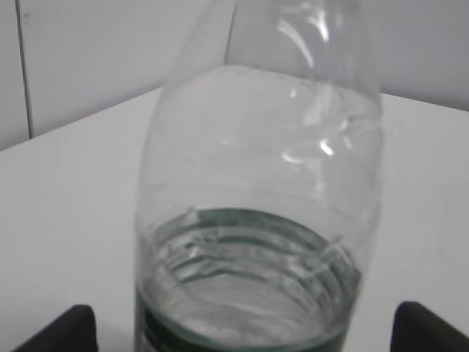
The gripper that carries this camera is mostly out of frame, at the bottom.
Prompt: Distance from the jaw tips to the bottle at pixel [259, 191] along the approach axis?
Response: Approximately 22 cm.

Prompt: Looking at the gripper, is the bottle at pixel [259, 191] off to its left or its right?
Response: Going by the photo, right.

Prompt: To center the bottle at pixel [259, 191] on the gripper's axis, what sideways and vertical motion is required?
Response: The gripper should go 1 cm right and 4 cm down.

